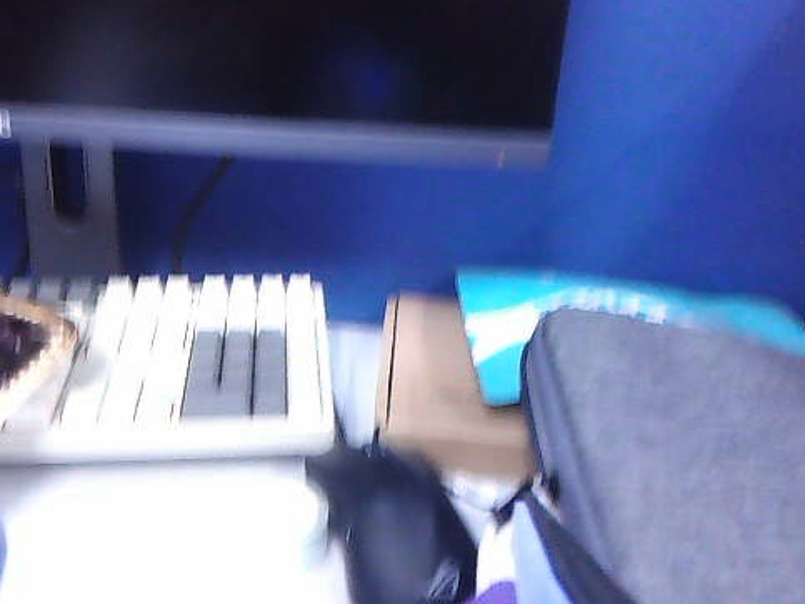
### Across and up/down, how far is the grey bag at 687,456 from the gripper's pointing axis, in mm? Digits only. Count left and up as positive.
[-146, -158]

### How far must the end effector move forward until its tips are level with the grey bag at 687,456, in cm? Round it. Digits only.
14

